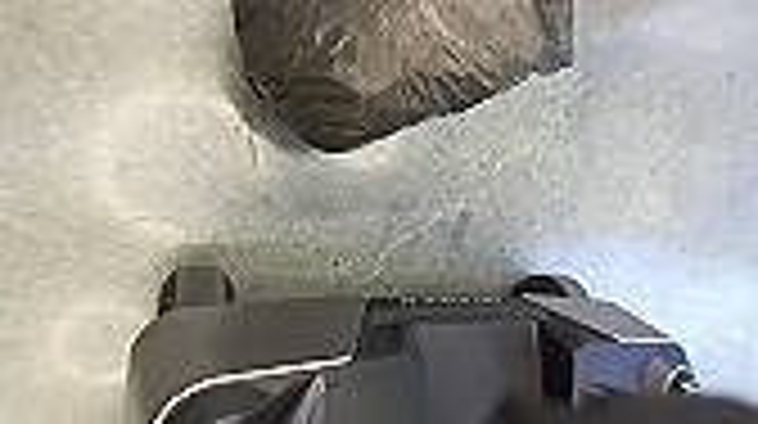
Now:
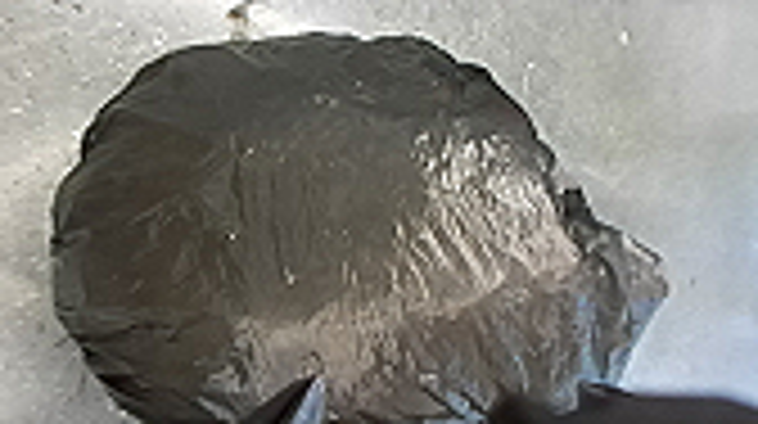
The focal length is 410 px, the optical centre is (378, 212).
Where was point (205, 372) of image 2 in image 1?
[333, 60]
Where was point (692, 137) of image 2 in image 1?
out of view
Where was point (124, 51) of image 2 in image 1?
out of view
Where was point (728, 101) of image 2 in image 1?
out of view
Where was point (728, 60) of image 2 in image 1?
out of view
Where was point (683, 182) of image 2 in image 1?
out of view
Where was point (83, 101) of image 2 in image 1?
out of view
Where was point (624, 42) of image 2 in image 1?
out of view
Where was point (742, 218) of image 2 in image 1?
out of view
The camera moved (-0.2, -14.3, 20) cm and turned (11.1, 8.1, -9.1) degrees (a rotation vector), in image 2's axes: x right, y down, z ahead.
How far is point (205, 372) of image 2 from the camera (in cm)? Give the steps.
In image 1: (333, 60)
Lens distortion: small
Without the rotation = (333, 60) rotated by (-11.1, -8.1, 9.1) degrees = (295, 133)
Parallax in y = 133 - 372 = -239 px
Pixels from centre = 133 - 212 = -79 px
Depth = (focal length * move down - pixels from centre * move ahead) / parallax = (410 * (-14.3) - (-79) * 20) / (-239) = (-5863 - (-1580)) / (-239) = -4283 / (-239) = 17.9 cm
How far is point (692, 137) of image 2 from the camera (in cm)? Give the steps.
In image 1: out of view, so can't triangulate
Depth by eye ≈ 92.3 cm
